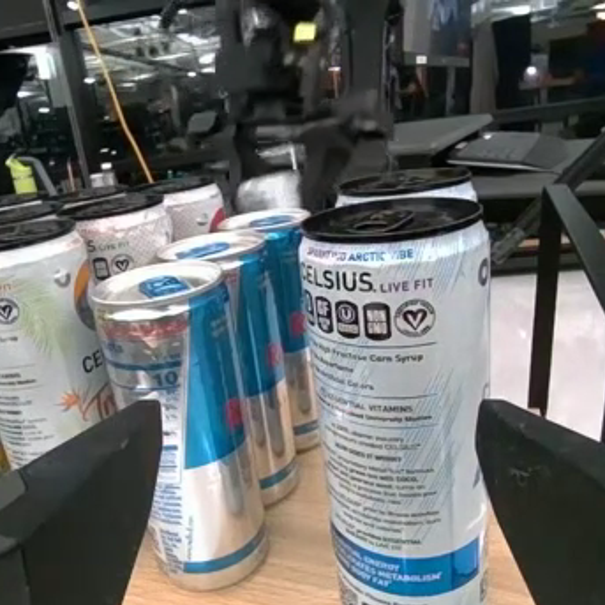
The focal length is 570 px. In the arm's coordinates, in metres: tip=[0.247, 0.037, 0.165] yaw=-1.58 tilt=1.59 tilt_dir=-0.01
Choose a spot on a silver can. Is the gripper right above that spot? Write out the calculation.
Silver can: at (231, 249)
Where the gripper would land: below the image
Gap right in the image ≈ -0.025 m
Gap up in the image ≈ 0.156 m
Image right, in the arm's axes = (cos(yaw), sin(yaw)) = (cos(-1.58), sin(-1.58)) = (-0.009, -1.000)
Image up, in the arm's axes = (-sin(yaw), cos(yaw)) = (1.000, -0.009)
Move = gap right · image right + gap up · image up = -0.025 · (-0.009, -1.000) + 0.156 · (1.000, -0.009) = (0.156, 0.024) m
Target = tip + move = (0.247, 0.037) + (0.156, 0.024) = (0.403, 0.061) m
Length of the move = √(0.156² + 0.024²) = 0.158 m
Lined up (within 0.02 m)? 0.158 ≥ 0.02, so no
